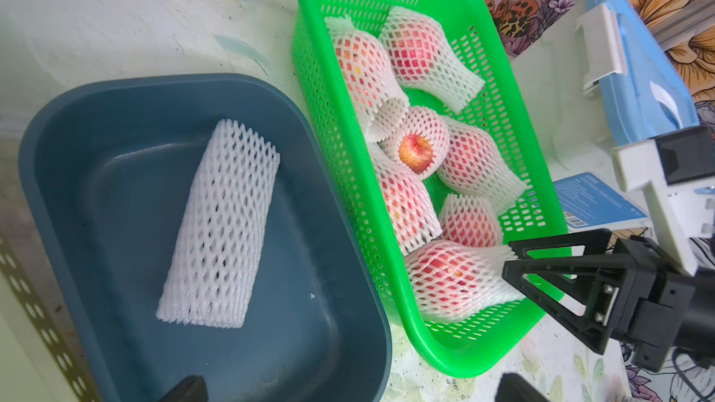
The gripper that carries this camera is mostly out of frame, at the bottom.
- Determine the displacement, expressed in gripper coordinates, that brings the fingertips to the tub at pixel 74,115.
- 15.5 centimetres to the left, then 6.2 centimetres up, then 11.1 centimetres forward
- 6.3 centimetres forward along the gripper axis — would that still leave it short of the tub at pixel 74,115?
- yes
